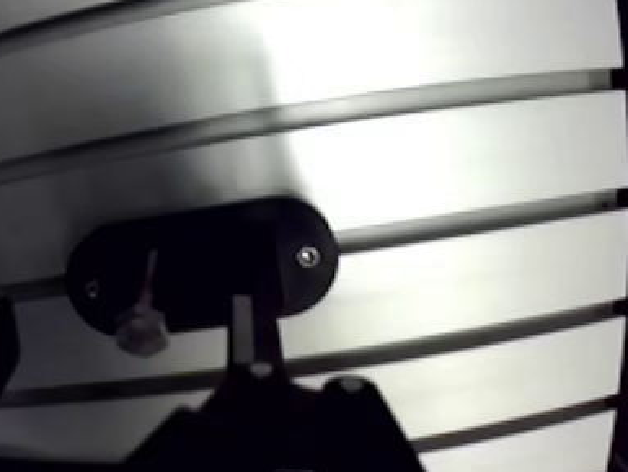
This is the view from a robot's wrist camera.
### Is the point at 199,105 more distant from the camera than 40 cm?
No

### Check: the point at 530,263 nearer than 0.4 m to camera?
Yes

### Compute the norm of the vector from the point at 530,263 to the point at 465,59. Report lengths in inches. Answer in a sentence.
The distance from the point at 530,263 to the point at 465,59 is 3.4 in.

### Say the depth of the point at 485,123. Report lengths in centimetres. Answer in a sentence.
Measured from the camera, the point at 485,123 is 23.0 cm away.

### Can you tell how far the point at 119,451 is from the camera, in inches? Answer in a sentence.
In camera coordinates, the point at 119,451 has a depth of 10.2 in.

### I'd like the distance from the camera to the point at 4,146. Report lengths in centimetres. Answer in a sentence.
The point at 4,146 is at a depth of 21.8 cm.

